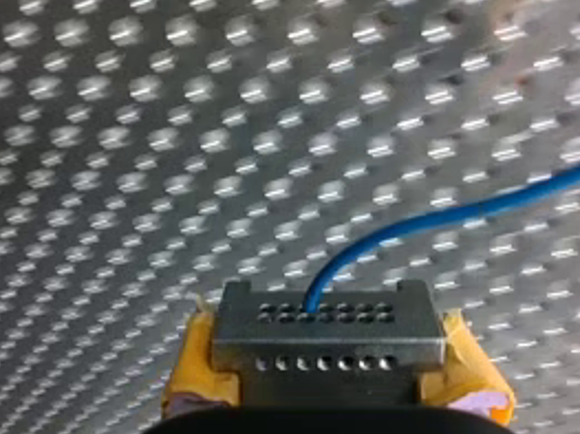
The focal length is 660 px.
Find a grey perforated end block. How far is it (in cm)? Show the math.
Pixel: (318, 324)
Endpoints: (212, 343), (444, 343)
Span in the image = 444 - 212 = 232 px
True span ~ 4.5 cm
Distance from the camera = focal length * true span / span in the image = 660 * 4.5 / 232 = 12.8 cm
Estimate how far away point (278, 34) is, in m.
0.203
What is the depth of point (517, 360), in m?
0.272
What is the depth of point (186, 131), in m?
0.235
